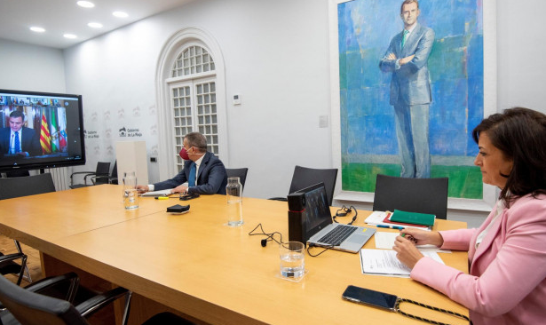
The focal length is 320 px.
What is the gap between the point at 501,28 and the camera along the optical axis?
113 inches

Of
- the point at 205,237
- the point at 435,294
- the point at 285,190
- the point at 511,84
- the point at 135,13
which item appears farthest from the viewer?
the point at 135,13

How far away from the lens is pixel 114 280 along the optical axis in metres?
1.33

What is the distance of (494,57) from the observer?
2.88 meters

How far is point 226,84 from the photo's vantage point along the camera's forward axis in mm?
4648

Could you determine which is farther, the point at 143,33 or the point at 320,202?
the point at 143,33

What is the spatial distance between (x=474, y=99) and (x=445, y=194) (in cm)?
141

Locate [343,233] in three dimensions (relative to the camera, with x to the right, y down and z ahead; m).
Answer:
(0.35, 0.35, 1.60)

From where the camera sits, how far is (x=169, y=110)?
217 inches

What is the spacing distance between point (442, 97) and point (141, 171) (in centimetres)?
465

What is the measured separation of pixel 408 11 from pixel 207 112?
10.2ft

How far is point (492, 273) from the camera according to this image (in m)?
0.89

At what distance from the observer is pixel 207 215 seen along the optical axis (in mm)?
2079

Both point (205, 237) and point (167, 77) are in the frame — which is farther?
point (167, 77)

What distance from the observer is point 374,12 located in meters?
3.39

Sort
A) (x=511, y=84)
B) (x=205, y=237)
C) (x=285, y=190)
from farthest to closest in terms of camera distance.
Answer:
(x=285, y=190), (x=511, y=84), (x=205, y=237)

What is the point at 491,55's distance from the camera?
2894mm

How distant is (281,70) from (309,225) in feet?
9.79

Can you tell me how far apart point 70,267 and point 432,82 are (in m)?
3.57

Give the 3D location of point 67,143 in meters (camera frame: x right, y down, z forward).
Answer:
(-3.47, -0.32, 5.40)

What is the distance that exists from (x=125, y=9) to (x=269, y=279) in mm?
5334

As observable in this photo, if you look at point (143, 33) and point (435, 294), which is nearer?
point (435, 294)

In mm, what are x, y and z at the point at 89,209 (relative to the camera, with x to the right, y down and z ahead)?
(-1414, 358, 2456)
